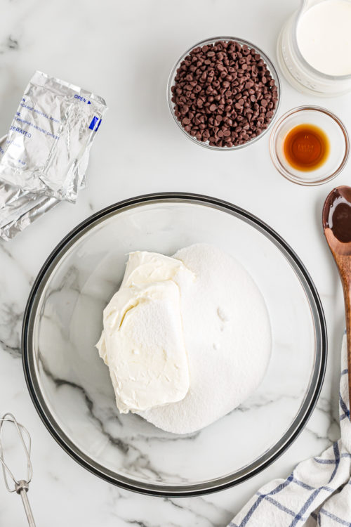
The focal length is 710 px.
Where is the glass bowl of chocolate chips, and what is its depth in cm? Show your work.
Position in the image: (223, 93)
Edge pixels: (206, 39), (241, 147)
Size in the image = sqrt((241 - 206)^2 + (147 - 39)^2) = 114 px
Physical size: about 9.9 cm
Distance from the camera = focal length * physical size / size in the image = 710 * 9.9 / 114 = 61.7 cm
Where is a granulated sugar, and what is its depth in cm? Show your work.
Position in the image: (217, 341)
Edge pixels: (203, 426), (229, 256)
Size in the image = sqrt((229 - 203)^2 + (426 - 256)^2) = 172 px
Physical size: about 15.0 cm
Distance from the camera = focal length * physical size / size in the image = 710 * 15.0 / 172 = 61.9 cm
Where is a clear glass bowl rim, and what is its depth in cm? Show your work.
Position in the image: (173, 488)
Edge pixels: (34, 281), (308, 416)
Size in the image = sqrt((308 - 34)^2 + (416 - 281)^2) = 305 px
Physical size: about 27.2 cm
Distance from the camera = focal length * physical size / size in the image = 710 * 27.2 / 305 = 63.3 cm
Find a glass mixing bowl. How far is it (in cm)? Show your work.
Position in the image: (88, 376)
Edge pixels: (35, 282), (307, 419)
Size in the image = sqrt((307 - 35)^2 + (419 - 282)^2) = 305 px
Physical size: about 27.4 cm
Distance from the camera = focal length * physical size / size in the image = 710 * 27.4 / 305 = 63.8 cm
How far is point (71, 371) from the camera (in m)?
0.641
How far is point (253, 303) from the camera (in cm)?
63.7
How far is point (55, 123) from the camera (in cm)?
62.9
